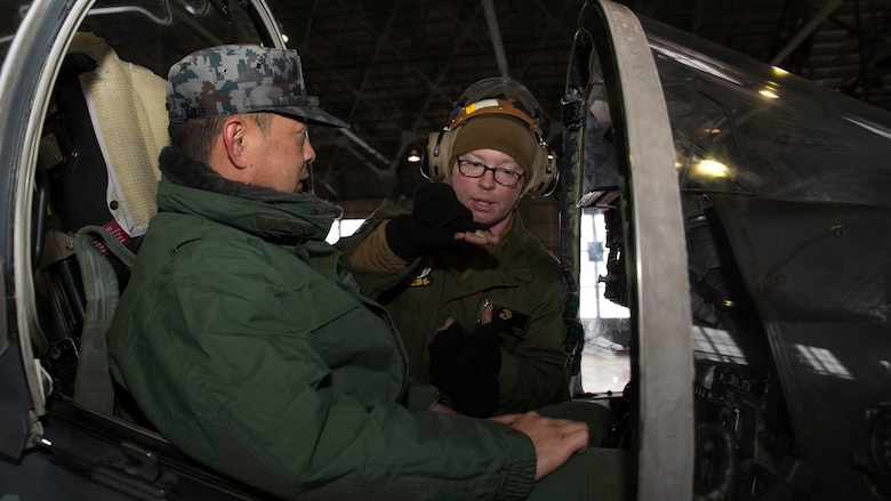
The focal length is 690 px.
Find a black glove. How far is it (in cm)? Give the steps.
Position in the image: (430, 223)
Edges: (390, 247), (463, 204)
Size in pixels = √((463 - 390)² + (247 - 204)²) = 85 px
True size ≈ 14.4 cm
Depth = focal length · true size / size in pixels = 690 · 14.4 / 85 = 116.9 cm
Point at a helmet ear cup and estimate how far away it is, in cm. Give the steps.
Position in the image: (438, 155)
Edges: (431, 179), (444, 129)
Size in pixels = √((444 - 431)² + (179 - 129)²) = 52 px
True size ≈ 11.4 cm
Depth = focal length · true size / size in pixels = 690 · 11.4 / 52 = 151.3 cm
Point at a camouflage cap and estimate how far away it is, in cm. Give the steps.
Position in the image: (242, 86)
Edges: (167, 81), (345, 122)
Size in pixels = √((345 - 167)² + (122 - 81)²) = 183 px
True size ≈ 27.1 cm
Depth = focal length · true size / size in pixels = 690 · 27.1 / 183 = 102.2 cm
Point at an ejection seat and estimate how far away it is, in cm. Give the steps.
Position in the image: (93, 208)
Edges: (72, 396), (110, 47)
Size in pixels = √((110 - 72)² + (396 - 47)²) = 351 px
True size ≈ 55.3 cm
Depth = focal length · true size / size in pixels = 690 · 55.3 / 351 = 108.7 cm
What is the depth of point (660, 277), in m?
0.709
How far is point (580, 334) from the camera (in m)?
1.518
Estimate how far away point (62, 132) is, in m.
1.079
